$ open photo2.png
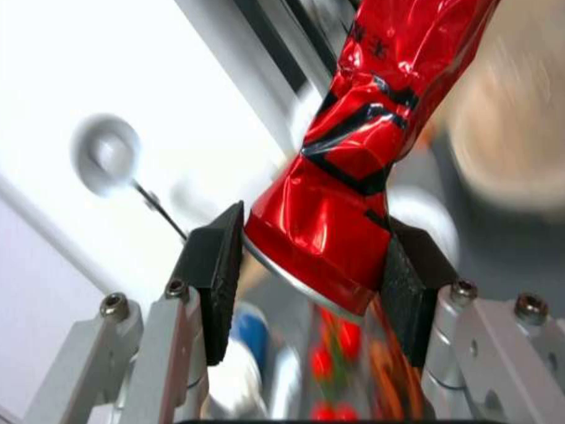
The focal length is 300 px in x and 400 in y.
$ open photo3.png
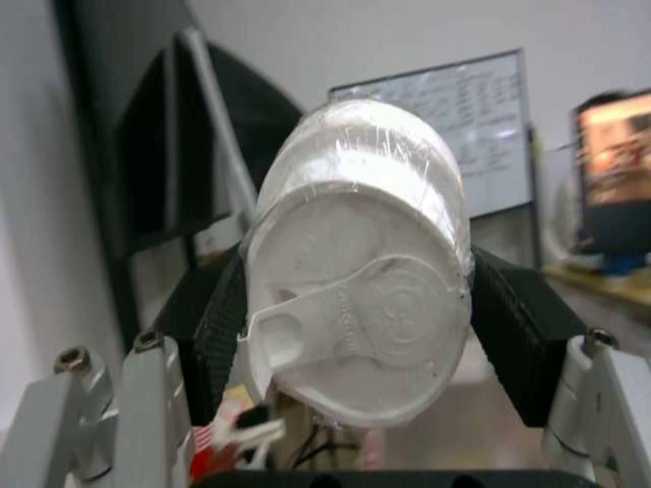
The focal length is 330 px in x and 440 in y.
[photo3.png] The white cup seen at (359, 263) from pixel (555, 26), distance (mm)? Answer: 3173
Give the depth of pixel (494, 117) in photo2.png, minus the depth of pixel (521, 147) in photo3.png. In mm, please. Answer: -2128
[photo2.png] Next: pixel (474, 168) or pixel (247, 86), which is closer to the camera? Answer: pixel (474, 168)
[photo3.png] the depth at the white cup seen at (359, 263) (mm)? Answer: 108
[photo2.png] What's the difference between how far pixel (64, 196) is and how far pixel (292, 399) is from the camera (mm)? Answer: 657
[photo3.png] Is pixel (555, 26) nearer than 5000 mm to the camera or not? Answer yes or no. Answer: yes
